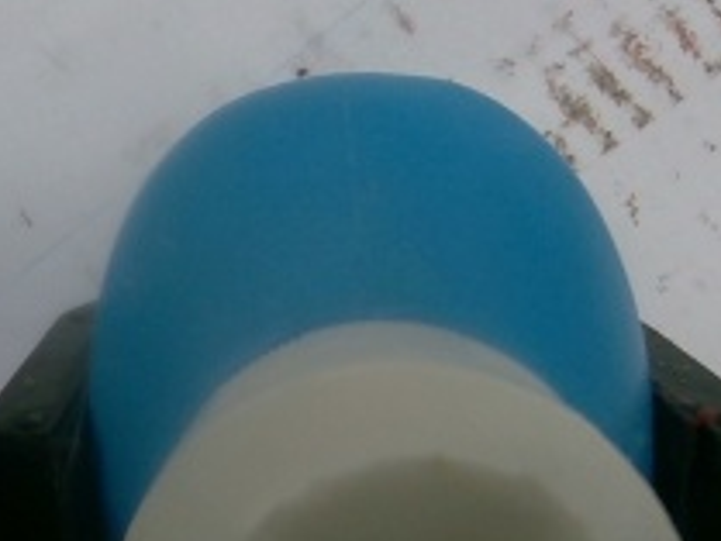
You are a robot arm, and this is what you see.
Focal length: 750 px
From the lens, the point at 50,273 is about 219 mm away.
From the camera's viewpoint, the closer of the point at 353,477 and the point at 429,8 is the point at 353,477.
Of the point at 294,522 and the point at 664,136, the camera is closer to the point at 294,522.
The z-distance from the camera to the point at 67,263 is 219 mm.
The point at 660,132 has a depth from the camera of 226 mm.
